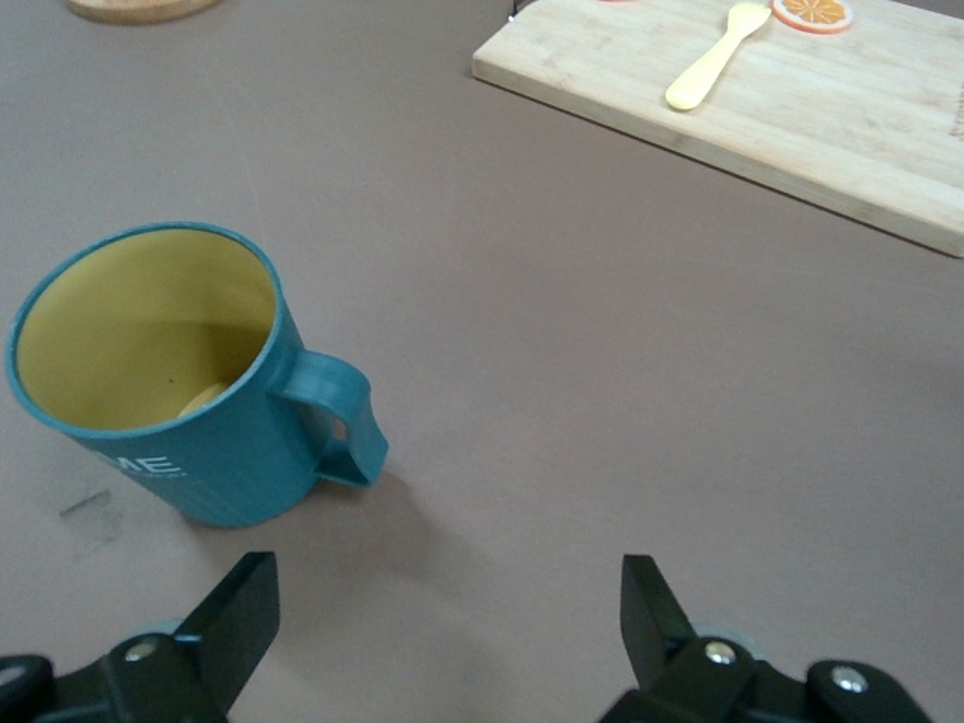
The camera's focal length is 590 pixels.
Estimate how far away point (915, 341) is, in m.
0.296
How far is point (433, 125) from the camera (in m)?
0.381
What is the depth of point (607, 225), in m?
0.336
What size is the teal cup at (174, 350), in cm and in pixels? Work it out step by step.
Physical size ~ 12.9 cm
Opposite edges: (52, 271), (374, 480)
Apparent size = sqrt((374 - 52)**2 + (480 - 271)**2) = 384 px
